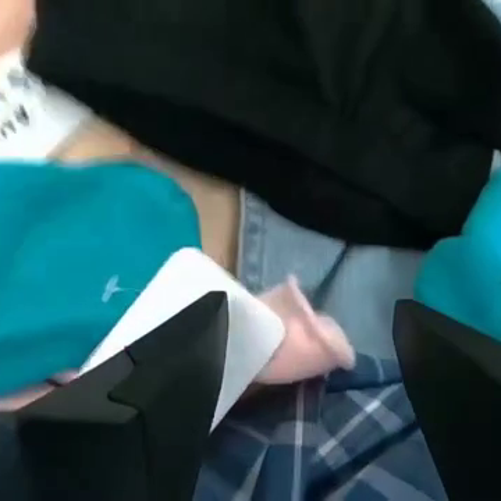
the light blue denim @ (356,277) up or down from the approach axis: Down.
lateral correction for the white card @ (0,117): Left.
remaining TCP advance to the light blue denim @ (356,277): 0.08 m.
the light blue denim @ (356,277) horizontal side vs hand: Right.
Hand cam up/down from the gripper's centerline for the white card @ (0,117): Up.
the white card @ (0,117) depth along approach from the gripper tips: 0.07 m.
